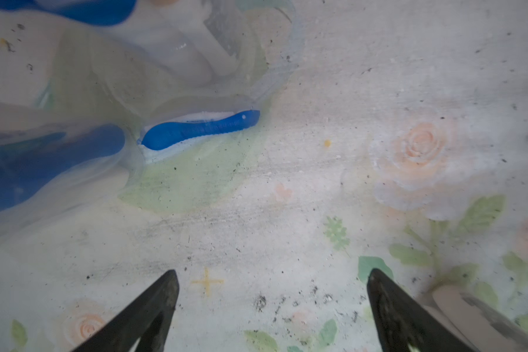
### the 3d offset from hand to the blue toothbrush located at <198, 130> in hand frame
Use mm.
Travel 66 mm left, 40 mm up and 104 mm forward.

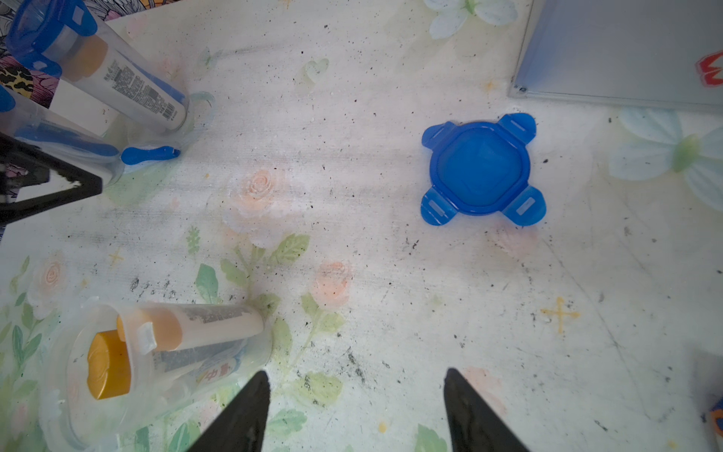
### the 3d offset from hand to the blue four-tabbed lid located at <481, 168> in hand frame
Use mm.
Travel 117 mm right, 35 mm up and 177 mm forward.

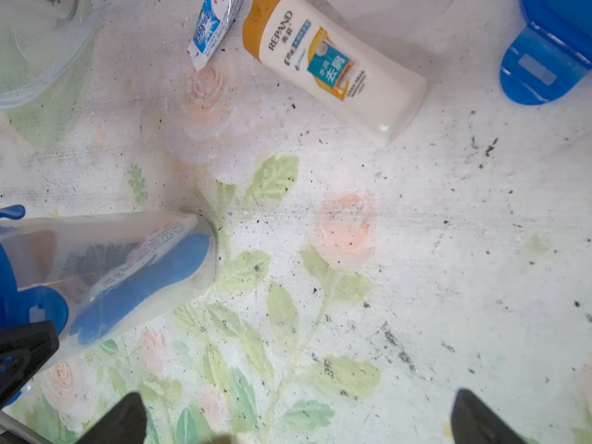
### the 3d offset from hand to the loose bottle in hand frame
Use mm.
Travel 19 mm right, 73 mm up and 143 mm forward.

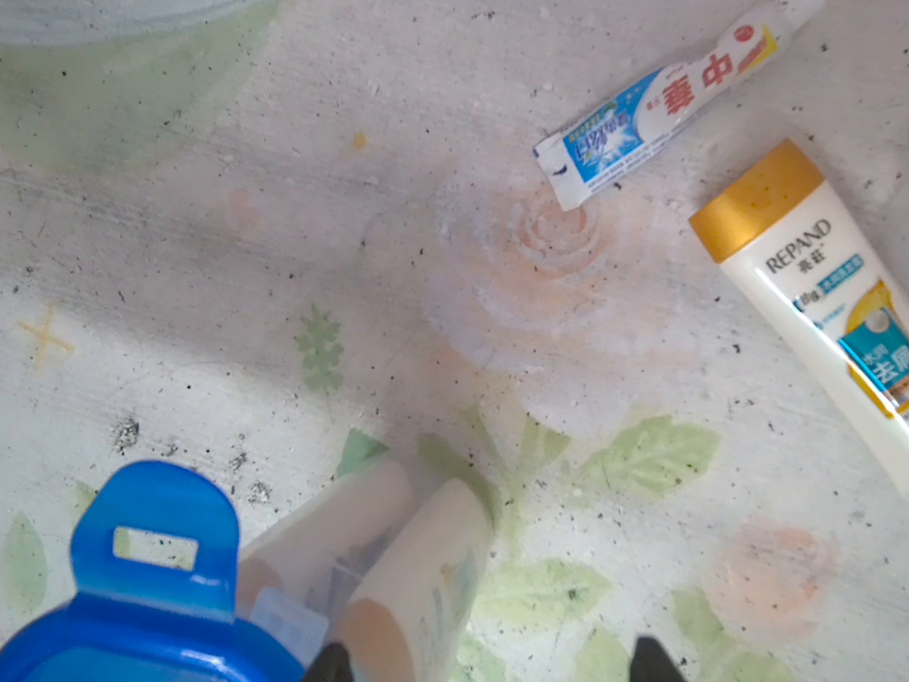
### the 3d offset from hand to the toothpaste tube located at <677, 95> in hand frame
Use mm.
Travel 66 mm right, 58 mm up and 163 mm forward.

